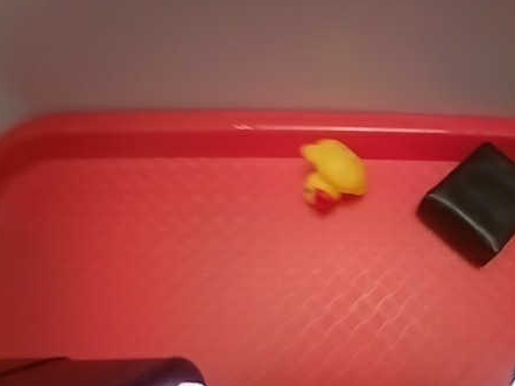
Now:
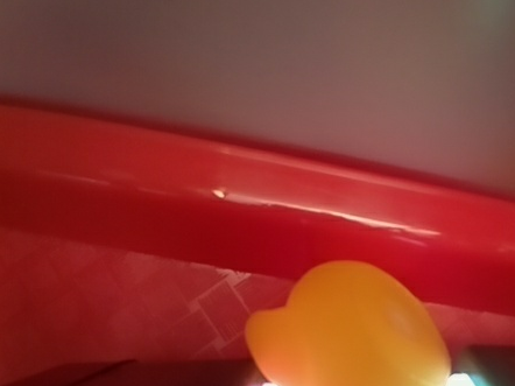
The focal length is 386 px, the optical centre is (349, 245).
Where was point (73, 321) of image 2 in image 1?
[247, 182]
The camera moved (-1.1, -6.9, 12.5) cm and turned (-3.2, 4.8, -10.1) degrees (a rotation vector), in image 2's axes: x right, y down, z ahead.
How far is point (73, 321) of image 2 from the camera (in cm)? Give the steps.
Match in image 1: (247, 182)
Lens distortion: too large to triangulate
Depth by eye: about 6.9 cm
